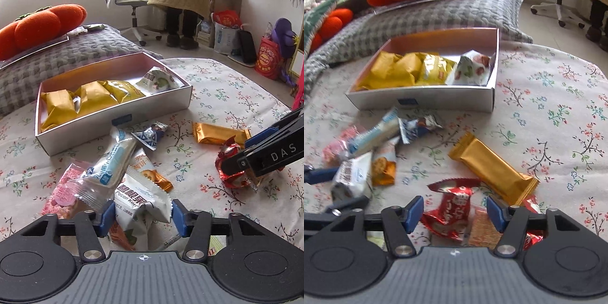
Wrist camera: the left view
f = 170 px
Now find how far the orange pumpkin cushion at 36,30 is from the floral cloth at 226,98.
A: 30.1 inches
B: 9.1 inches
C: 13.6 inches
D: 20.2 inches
D

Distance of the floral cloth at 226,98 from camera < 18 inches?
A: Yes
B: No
A

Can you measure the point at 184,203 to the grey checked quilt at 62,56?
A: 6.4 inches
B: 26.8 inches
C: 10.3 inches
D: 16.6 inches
D

